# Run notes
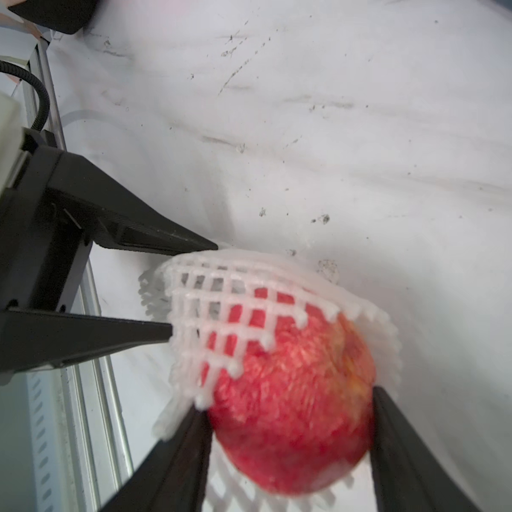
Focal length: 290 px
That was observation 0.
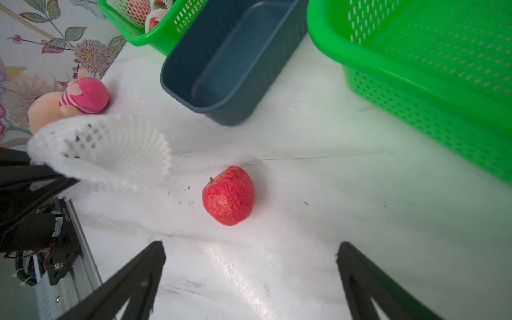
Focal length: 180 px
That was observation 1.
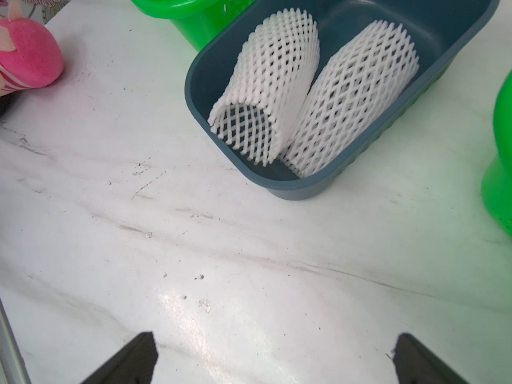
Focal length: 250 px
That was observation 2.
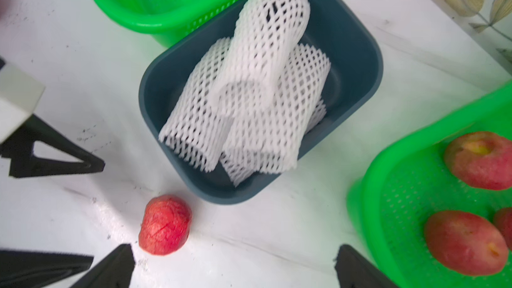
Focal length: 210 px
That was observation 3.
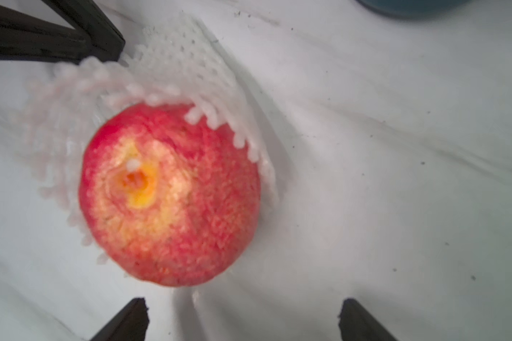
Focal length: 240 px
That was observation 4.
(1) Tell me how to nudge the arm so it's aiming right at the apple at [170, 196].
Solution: left by 0.02 meters; up by 0.05 meters
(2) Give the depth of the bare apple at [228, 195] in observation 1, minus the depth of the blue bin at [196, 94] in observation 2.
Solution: -0.05 meters
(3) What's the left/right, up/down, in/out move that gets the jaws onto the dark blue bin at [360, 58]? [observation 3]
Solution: right by 0.14 meters; up by 0.06 meters; forward by 0.19 meters
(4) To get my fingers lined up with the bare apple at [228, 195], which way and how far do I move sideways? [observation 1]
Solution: left by 0.02 meters
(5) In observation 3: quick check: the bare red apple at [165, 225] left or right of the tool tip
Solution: left
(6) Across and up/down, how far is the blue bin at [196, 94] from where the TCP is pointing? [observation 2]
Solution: left by 0.07 meters; up by 0.08 meters
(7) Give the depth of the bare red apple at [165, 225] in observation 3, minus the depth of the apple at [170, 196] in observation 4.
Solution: 0.13 meters
